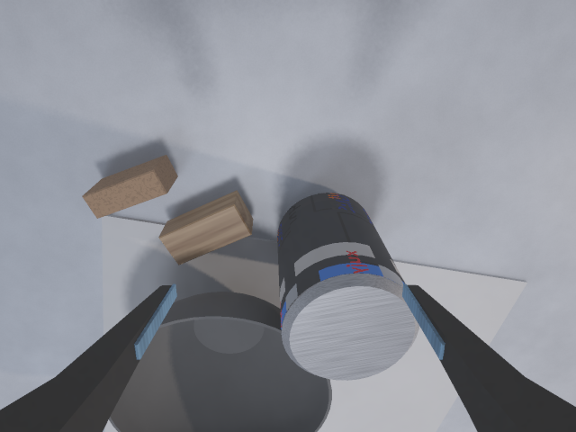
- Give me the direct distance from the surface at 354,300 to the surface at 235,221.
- Roughly 10.6 cm
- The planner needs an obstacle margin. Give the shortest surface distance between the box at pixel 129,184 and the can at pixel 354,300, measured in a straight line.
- Roughly 8.2 cm
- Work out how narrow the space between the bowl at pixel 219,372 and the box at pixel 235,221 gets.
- Roughly 2.4 cm
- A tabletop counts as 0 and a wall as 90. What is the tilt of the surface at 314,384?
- Roughly 67 degrees
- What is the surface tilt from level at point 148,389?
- Roughly 58 degrees
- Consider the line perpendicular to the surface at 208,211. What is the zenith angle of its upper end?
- Roughly 89 degrees
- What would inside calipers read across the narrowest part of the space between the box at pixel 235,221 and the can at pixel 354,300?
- Roughly 2.0 cm
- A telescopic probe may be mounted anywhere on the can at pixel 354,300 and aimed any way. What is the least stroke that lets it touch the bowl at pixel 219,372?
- Roughly 0.6 cm
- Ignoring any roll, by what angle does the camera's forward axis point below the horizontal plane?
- Roughly 63 degrees
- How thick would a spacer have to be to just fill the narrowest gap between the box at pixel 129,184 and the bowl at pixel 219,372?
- Roughly 7.1 cm
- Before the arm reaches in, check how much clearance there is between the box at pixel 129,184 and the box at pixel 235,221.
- Roughly 2.7 cm
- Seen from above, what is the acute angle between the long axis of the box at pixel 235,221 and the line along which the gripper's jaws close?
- Roughly 24 degrees
